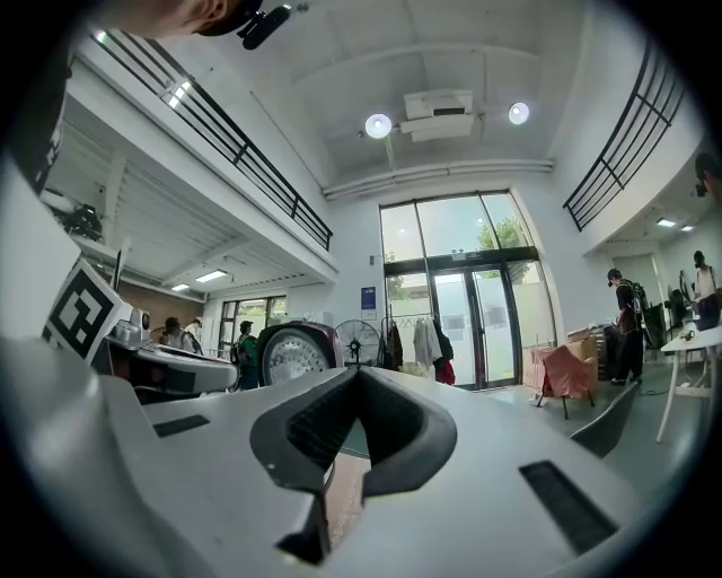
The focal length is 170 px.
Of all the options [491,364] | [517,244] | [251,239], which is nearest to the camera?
[251,239]

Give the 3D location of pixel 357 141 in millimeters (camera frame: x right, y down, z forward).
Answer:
(-94, -3696, 3604)

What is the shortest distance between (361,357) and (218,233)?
10.395 feet

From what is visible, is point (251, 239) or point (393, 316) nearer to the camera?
point (251, 239)

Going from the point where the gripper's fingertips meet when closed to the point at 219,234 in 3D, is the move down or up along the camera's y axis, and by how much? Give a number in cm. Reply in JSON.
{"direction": "up", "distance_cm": 87.7}

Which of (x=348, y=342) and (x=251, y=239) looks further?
(x=348, y=342)

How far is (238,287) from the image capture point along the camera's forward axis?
4.862 m

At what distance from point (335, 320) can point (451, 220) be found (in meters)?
3.503

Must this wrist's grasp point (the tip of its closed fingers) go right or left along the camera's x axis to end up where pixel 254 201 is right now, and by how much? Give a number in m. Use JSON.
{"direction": "left", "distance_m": 1.245}

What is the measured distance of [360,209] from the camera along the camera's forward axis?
4.207m

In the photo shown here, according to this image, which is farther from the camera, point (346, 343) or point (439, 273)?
point (439, 273)

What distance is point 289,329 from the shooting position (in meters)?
0.367

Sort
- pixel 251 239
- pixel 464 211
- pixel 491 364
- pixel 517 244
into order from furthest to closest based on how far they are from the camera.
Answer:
pixel 464 211, pixel 517 244, pixel 491 364, pixel 251 239

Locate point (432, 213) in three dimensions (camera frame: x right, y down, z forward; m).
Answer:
(1.754, -1.766, 3.814)

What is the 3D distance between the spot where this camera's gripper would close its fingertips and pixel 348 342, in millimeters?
2864

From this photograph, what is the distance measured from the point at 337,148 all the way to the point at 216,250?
12.459 ft

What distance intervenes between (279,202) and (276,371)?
293.2 cm

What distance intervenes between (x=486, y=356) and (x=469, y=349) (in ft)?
1.184

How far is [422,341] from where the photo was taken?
8.880 feet

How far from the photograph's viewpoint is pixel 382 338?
3097 mm

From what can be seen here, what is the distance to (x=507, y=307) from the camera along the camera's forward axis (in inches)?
108.50

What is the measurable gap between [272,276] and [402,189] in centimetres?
396.0

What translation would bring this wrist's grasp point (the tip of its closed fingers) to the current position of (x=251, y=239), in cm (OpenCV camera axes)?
(-152.6, -70.1, 200.2)

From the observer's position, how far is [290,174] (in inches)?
114.57

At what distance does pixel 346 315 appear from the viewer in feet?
11.362

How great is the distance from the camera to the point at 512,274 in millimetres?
2873

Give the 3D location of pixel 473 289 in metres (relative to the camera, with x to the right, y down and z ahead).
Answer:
(2.262, 0.067, 3.079)
